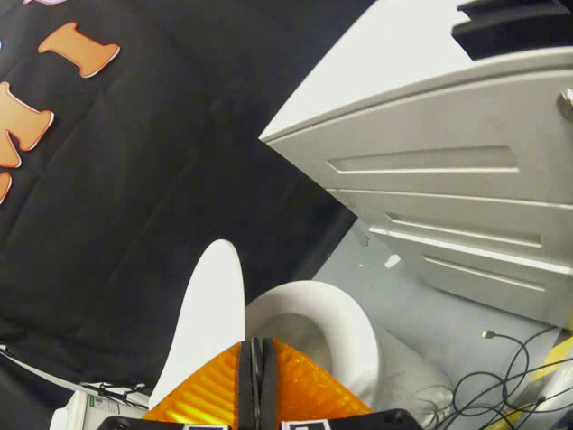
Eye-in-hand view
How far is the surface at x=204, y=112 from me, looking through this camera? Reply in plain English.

From the viewpoint of this photo, the surface at x=204, y=112 is 64.6 cm away.

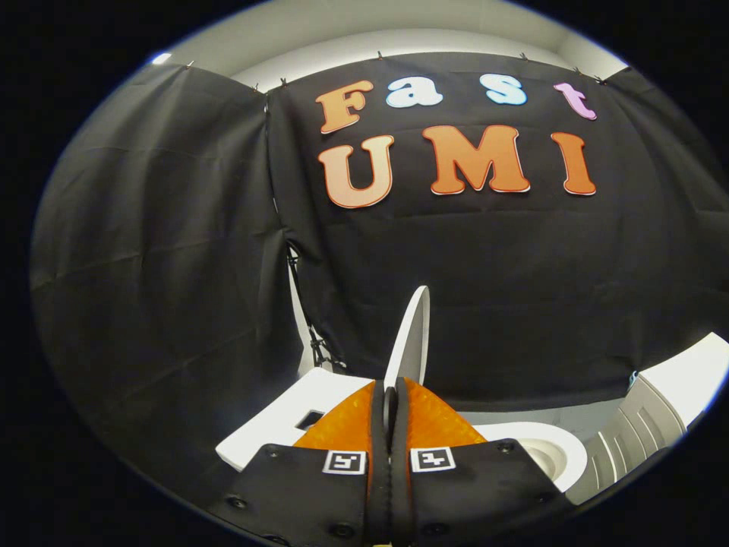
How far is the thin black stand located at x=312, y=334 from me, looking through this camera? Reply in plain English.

From the viewpoint of this photo, the thin black stand located at x=312, y=334 is 132.7 cm away.

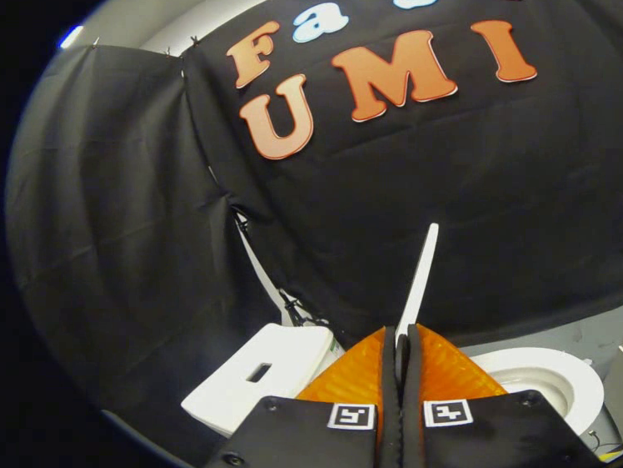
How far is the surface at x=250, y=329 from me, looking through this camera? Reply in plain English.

From the viewpoint of this photo, the surface at x=250, y=329 is 113.2 cm away.

